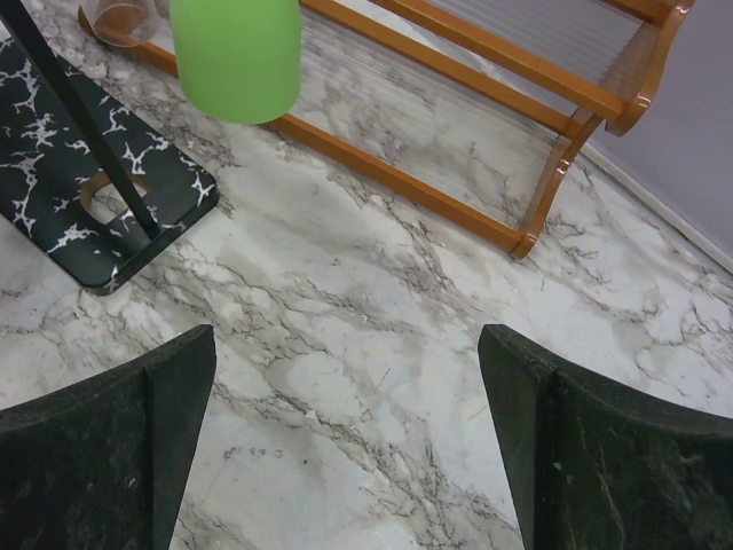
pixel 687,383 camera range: 410 millimeters.
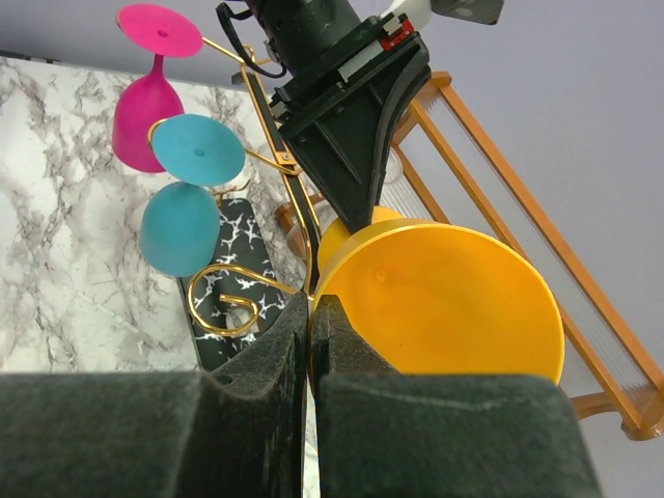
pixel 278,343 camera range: 96 millimeters.
